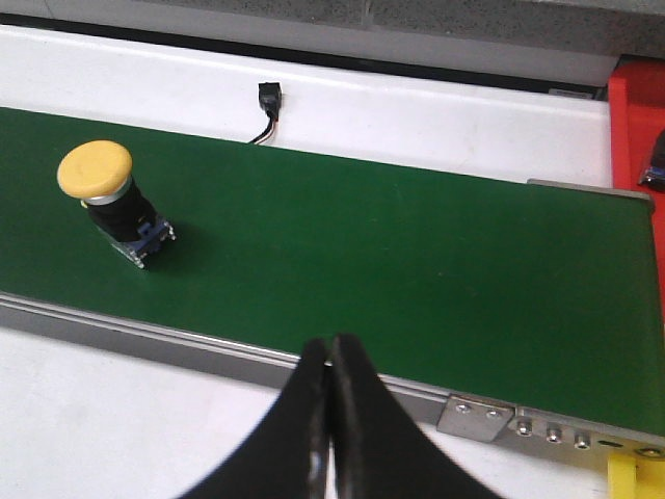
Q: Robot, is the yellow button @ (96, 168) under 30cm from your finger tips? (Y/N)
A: Y
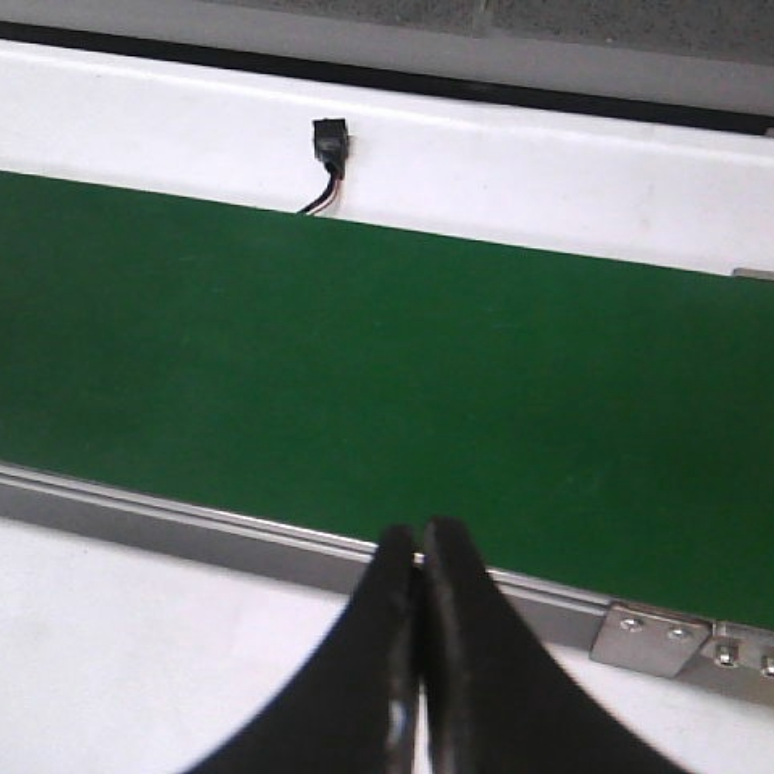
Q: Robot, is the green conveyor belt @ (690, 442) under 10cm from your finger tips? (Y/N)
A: N
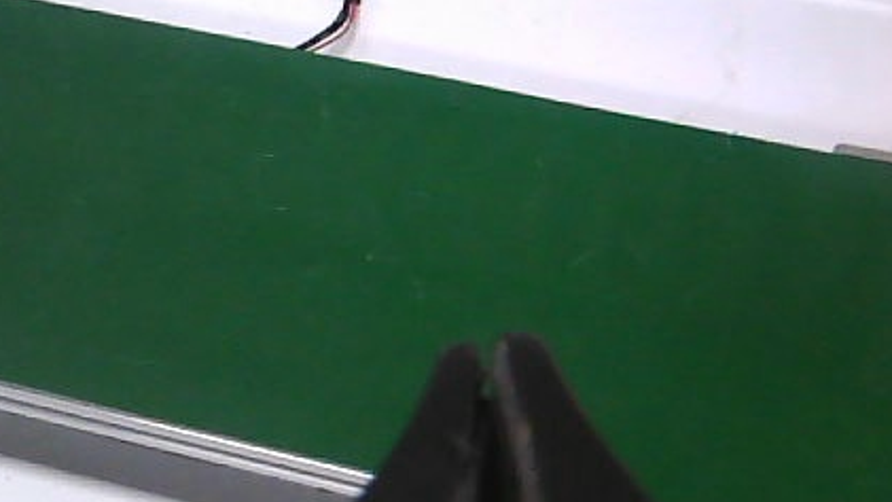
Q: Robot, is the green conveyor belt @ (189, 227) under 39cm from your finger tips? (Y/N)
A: Y
